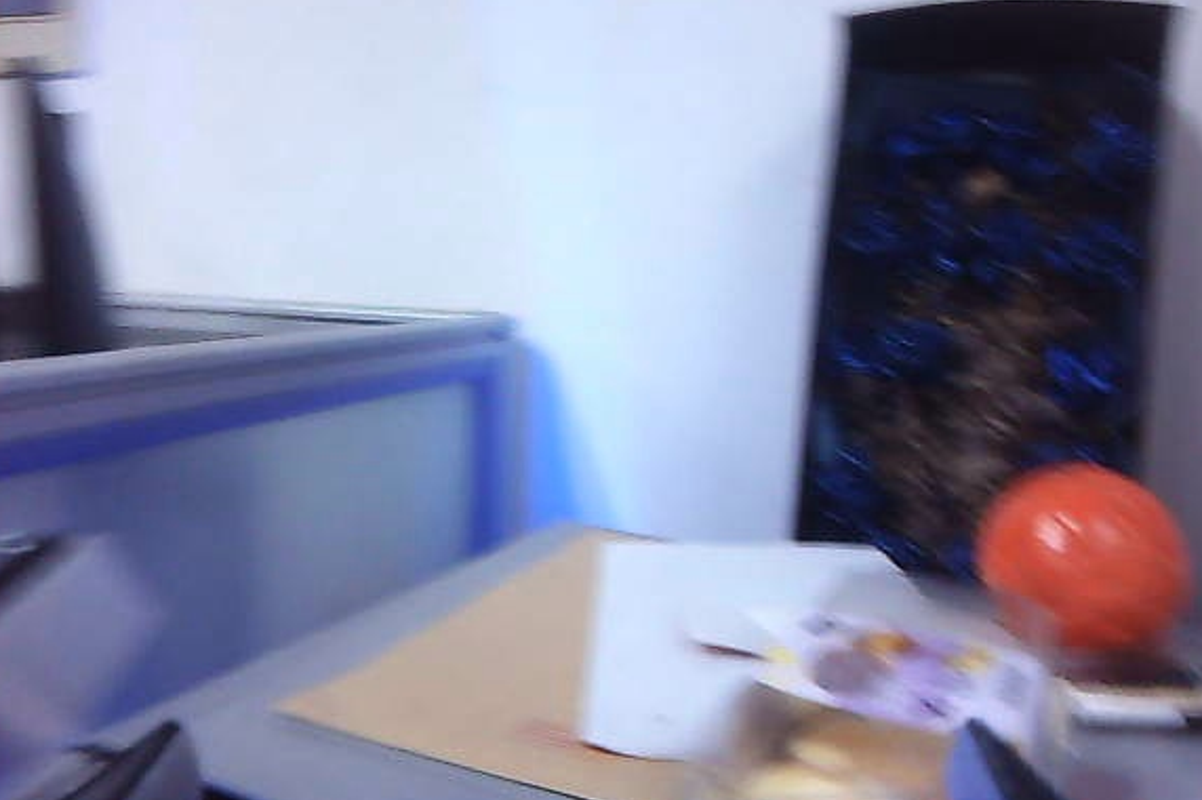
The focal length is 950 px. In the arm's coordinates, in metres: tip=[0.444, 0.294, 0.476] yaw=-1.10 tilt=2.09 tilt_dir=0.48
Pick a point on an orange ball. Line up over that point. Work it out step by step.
Orange ball: pixel (1083, 552)
Spot straight below the gripper: below the picture
Error right in the picture ≈ 0.166 m
Error up in the picture ≈ 0.273 m
Picture right, in the arm's axes = (cos(yaw), sin(yaw)) = (cos(-1.10), sin(-1.10)) = (0.454, -0.891)
Picture up, in the arm's axes = (-sin(yaw), cos(yaw)) = (0.891, 0.454)
Move = error right · picture right + error up · picture up = 0.166 · (0.454, -0.891) + 0.273 · (0.891, 0.454) = (0.319, -0.024) m
Goal = tip + move = (0.444, 0.294) + (0.319, -0.024) = (0.763, 0.270) m
Distance to move = √(0.319² + (-0.024)²) = 0.320 m
Already lined up (within 0.02 m)? 0.320 ≥ 0.02, so no
